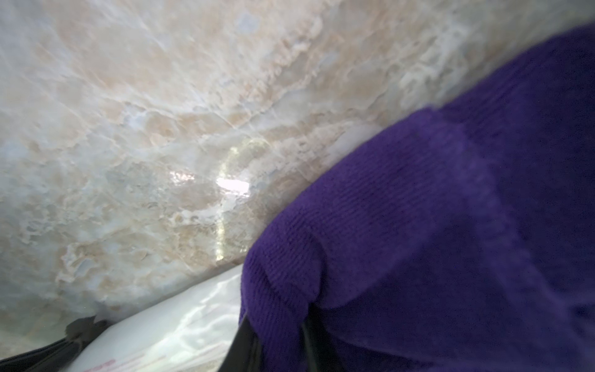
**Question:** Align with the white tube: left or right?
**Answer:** left

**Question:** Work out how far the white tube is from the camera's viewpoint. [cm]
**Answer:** 10.6

